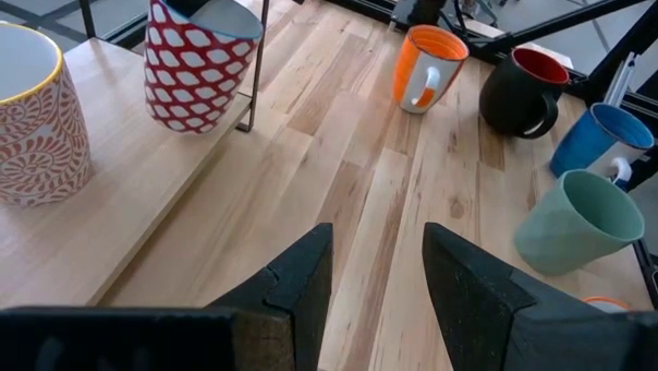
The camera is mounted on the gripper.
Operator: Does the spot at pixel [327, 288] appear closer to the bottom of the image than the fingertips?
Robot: yes
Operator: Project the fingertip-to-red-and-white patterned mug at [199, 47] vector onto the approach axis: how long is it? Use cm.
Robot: 17
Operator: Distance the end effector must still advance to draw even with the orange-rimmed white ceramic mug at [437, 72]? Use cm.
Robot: 37
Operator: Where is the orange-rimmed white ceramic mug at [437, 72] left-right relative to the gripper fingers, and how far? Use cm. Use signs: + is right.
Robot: +10
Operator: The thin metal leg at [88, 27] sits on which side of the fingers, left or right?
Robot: left
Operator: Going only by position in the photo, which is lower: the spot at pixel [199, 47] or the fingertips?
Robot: the fingertips
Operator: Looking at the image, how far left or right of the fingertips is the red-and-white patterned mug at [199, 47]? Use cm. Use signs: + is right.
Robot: -12
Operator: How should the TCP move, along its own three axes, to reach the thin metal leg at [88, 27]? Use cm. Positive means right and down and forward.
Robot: (-30, -8, +32)
